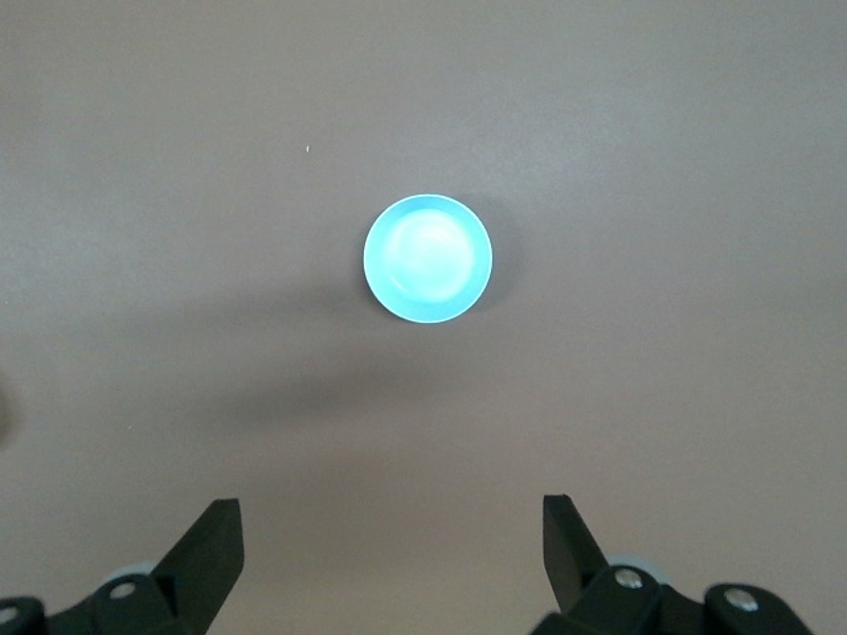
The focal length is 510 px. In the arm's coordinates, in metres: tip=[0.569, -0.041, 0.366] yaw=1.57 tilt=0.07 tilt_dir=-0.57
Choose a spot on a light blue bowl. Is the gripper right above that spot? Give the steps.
Light blue bowl: pixel (428, 245)
Spot straight below the gripper: (425, 319)
Error right in the image ≈ 0.002 m
Error up in the image ≈ 0.071 m
Image right, in the arm's axes = (cos(yaw), sin(yaw)) = (cos(1.57), sin(1.57)) = (0.001, 1.000)
Image up, in the arm's axes = (-sin(yaw), cos(yaw)) = (-1.000, 0.001)
Move = error right × image right + error up × image up = 0.002 × (0.001, 1.000) + 0.071 × (-1.000, 0.001) = (-0.071, 0.002) m
Target = tip + move = (0.569, -0.041) + (-0.071, 0.002) = (0.498, -0.039) m
Length of the move = √((-0.071)² + 0.002²) = 0.071 m
Lined up (within 0.02 m)? 0.071 ≥ 0.02, so no
